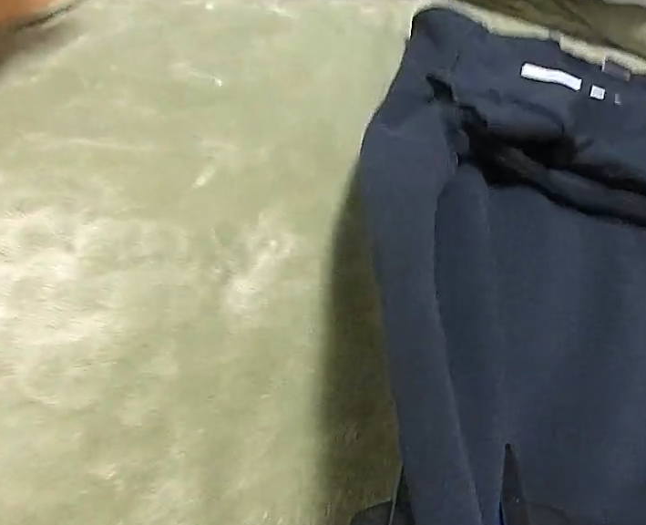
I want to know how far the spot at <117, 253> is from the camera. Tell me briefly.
Along the camera's viewing axis, the spot at <117, 253> is 27.4 cm out.
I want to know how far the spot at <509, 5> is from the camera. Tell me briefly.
Along the camera's viewing axis, the spot at <509, 5> is 67.8 cm out.
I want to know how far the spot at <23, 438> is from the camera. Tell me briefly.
Along the camera's viewing axis, the spot at <23, 438> is 19.0 cm out.
